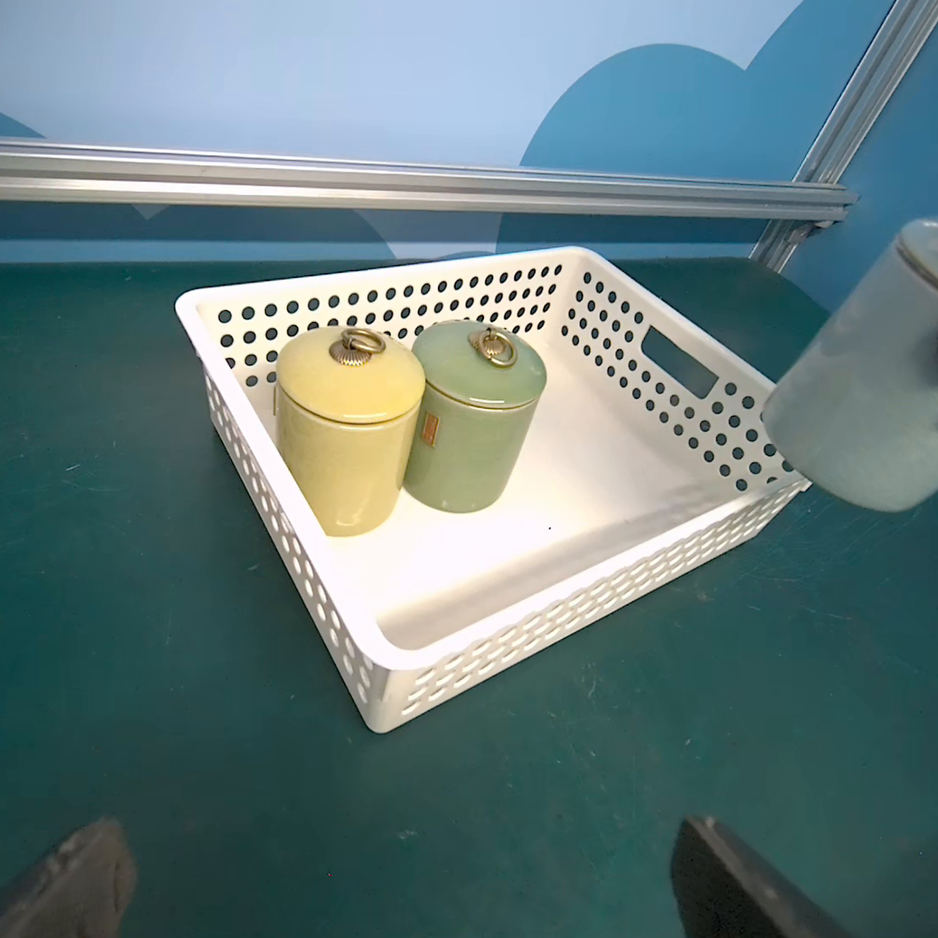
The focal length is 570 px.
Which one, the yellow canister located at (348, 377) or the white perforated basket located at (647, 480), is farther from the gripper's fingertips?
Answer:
the white perforated basket
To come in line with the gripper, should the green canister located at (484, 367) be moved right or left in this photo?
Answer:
left
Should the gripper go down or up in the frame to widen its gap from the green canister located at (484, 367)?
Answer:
down
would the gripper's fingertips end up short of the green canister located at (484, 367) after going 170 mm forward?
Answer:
yes
